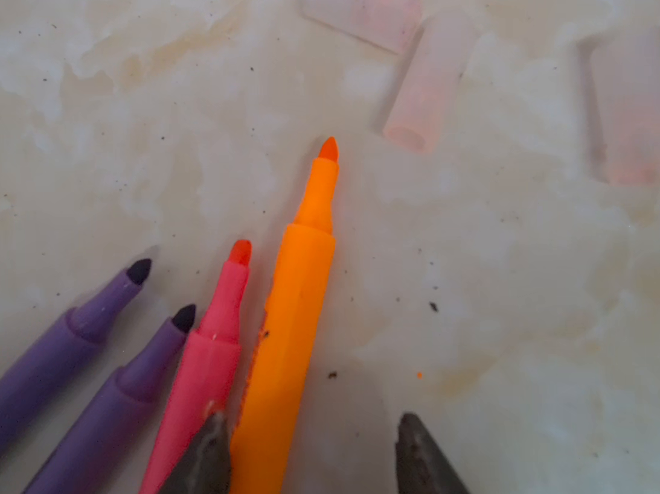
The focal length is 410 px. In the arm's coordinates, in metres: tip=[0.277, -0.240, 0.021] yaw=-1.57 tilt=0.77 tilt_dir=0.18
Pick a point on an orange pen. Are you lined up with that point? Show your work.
Orange pen: at (291, 333)
Spot straight below the gripper: (316, 426)
Offset right in the picture ≈ -0.003 m
Offset up in the picture ≈ 0.022 m
Picture right, in the arm's axes = (cos(yaw), sin(yaw)) = (cos(-1.57), sin(-1.57)) = (0.001, -1.000)
Picture up, in the arm's axes = (-sin(yaw), cos(yaw)) = (1.000, 0.001)
Move = offset right × picture right + offset up × picture up = -0.003 × (0.001, -1.000) + 0.022 × (1.000, 0.001) = (0.022, 0.003) m
New position = tip + move = (0.277, -0.240) + (0.022, 0.003) = (0.299, -0.237) m
Distance to move = √(0.022² + 0.003²) = 0.022 m
Lined up (within 0.02 m)? 0.022 ≥ 0.02, so no
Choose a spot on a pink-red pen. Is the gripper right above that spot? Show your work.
Pink-red pen: at (204, 376)
Spot straight below the gripper: (316, 426)
Offset right in the picture ≈ -0.027 m
Offset up in the picture ≈ 0.013 m
Picture right, in the arm's axes = (cos(yaw), sin(yaw)) = (cos(-1.57), sin(-1.57)) = (0.001, -1.000)
Picture up, in the arm's axes = (-sin(yaw), cos(yaw)) = (1.000, 0.001)
Move = offset right × picture right + offset up × picture up = -0.027 × (0.001, -1.000) + 0.013 × (1.000, 0.001) = (0.013, 0.027) m
New position = tip + move = (0.277, -0.240) + (0.013, 0.027) = (0.290, -0.213) m
Distance to move = √(0.013² + 0.027²) = 0.030 m
Lined up (within 0.02 m)? 0.030 ≥ 0.02, so no
